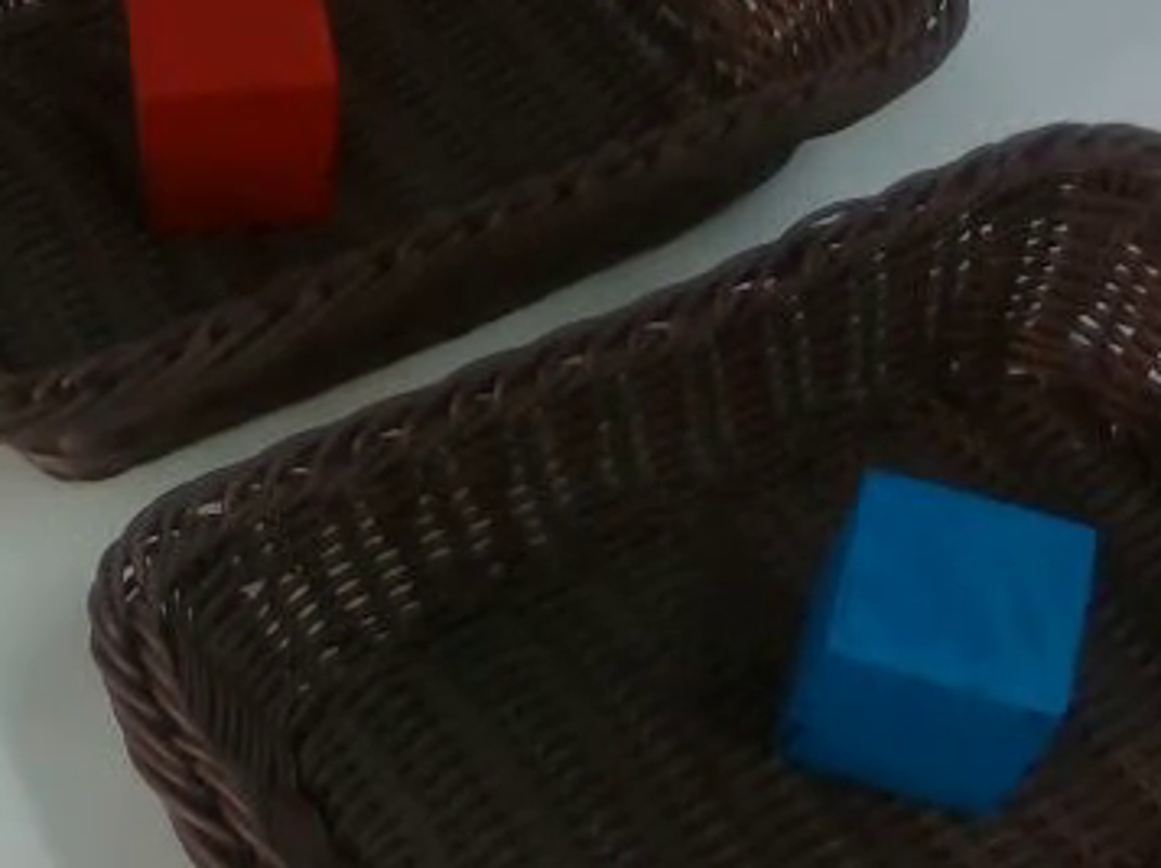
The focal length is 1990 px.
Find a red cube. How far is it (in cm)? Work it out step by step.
Pixel: (232, 76)
Endpoints: (135, 90), (336, 73)
Size in pixels = √((336 − 135)² + (90 − 73)²) = 202 px
True size ≈ 4.9 cm
Distance = focal length × true size / size in pixels = 1990 × 4.9 / 202 = 48.3 cm
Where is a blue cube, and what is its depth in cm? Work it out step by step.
Pixel: (938, 642)
Endpoints: (901, 793), (985, 496)
Size in pixels = √((985 − 901)² + (793 − 496)²) = 309 px
True size ≈ 6.8 cm
Distance = focal length × true size / size in pixels = 1990 × 6.8 / 309 = 43.8 cm
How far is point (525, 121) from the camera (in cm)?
54.7
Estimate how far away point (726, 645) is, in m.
0.470
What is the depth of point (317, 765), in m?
0.452
